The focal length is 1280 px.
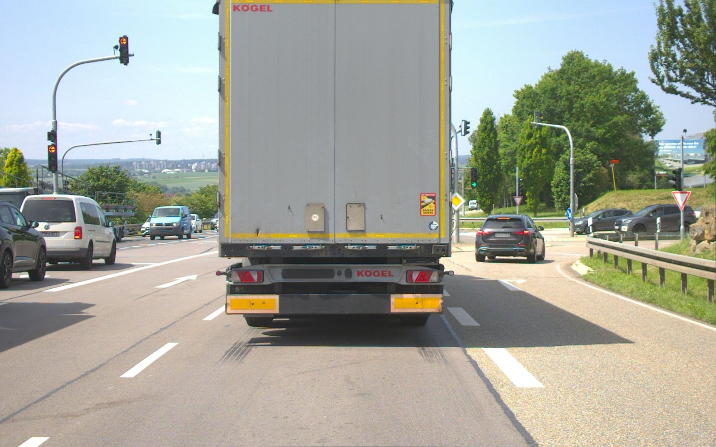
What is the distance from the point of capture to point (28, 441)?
837 cm

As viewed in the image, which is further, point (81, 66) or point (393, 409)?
point (81, 66)

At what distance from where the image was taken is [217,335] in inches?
605

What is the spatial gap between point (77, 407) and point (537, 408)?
3.53 meters

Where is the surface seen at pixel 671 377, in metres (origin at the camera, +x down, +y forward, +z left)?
(1.48, 11.97, -2.96)

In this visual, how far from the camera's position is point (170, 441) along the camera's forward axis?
332 inches

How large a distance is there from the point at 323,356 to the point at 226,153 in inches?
93.7

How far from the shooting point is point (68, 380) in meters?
11.2

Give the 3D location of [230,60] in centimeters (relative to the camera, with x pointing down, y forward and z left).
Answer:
(-164, 1331, 131)

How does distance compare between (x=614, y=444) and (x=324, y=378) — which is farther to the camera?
(x=324, y=378)

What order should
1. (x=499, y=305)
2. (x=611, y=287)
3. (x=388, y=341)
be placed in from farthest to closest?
(x=611, y=287)
(x=499, y=305)
(x=388, y=341)

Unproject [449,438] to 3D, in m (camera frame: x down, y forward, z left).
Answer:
(1.48, 8.65, -0.64)

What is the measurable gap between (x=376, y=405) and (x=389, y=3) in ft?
17.1

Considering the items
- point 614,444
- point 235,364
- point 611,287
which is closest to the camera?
point 614,444

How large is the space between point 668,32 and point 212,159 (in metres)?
19.0

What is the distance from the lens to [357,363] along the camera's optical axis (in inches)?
506

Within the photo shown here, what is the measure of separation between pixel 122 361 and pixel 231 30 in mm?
3598

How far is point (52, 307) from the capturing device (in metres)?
19.5

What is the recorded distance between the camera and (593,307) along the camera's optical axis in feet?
67.7

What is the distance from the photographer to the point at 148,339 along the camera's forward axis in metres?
14.7

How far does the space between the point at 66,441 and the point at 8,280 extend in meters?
16.0

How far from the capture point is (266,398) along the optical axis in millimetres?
10372

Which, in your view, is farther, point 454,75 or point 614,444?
point 454,75
